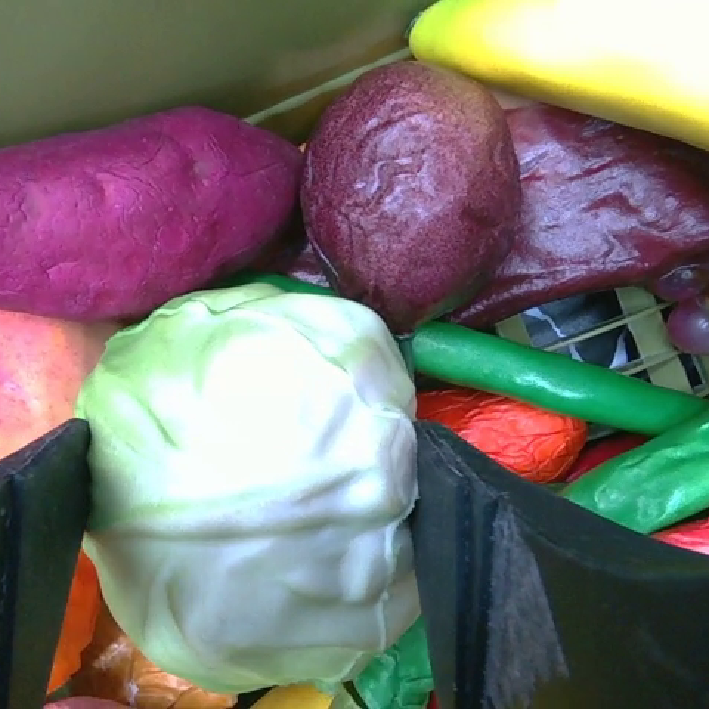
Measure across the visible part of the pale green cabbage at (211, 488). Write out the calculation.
Actual span ≈ 6.8 cm
Edge pixels: (92, 495), (415, 478)
Span in pixels = √((415 - 92)² + (495 - 478)²) = 323 px
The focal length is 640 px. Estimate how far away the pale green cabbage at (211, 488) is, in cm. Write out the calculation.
Depth = focal length · actual span / span in pixels = 640 · 6.8 / 323 = 13.5 cm
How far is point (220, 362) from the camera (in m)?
0.130
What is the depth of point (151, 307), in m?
0.161
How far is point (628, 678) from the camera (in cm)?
6.2
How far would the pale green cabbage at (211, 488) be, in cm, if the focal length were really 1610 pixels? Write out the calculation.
Depth = focal length · actual span / span in pixels = 1610 · 6.8 / 323 = 33.9 cm
